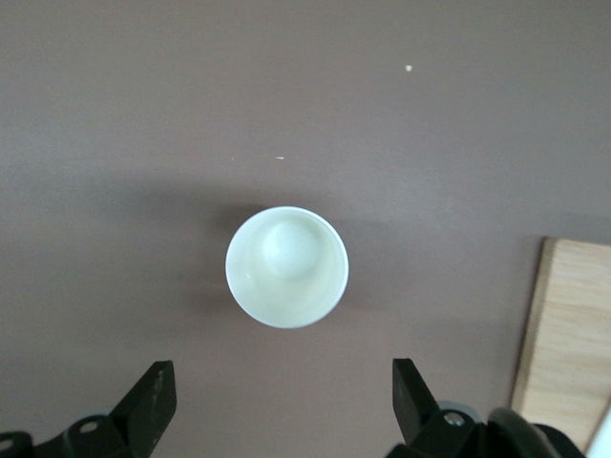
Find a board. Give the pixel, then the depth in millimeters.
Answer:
[566,334], 296 millimeters

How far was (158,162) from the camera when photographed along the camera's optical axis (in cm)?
30.6

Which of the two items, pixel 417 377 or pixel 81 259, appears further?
pixel 81 259

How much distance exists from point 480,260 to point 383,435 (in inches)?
6.81

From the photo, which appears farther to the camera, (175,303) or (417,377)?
(175,303)

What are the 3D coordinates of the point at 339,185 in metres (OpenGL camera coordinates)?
(0.026, 0.037, -0.305)

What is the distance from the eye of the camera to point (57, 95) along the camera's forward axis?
0.303 meters

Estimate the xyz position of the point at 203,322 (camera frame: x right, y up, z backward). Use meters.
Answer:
(-0.089, -0.079, -0.315)

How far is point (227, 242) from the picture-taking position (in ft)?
1.015

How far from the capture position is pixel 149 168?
0.306m

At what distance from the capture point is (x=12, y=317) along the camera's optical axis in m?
0.317

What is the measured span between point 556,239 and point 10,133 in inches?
17.98

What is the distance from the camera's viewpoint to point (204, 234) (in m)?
0.309

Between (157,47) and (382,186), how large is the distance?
216 millimetres

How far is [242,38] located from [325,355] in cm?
27.1

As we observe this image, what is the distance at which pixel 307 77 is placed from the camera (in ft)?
0.979

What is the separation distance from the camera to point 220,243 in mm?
310
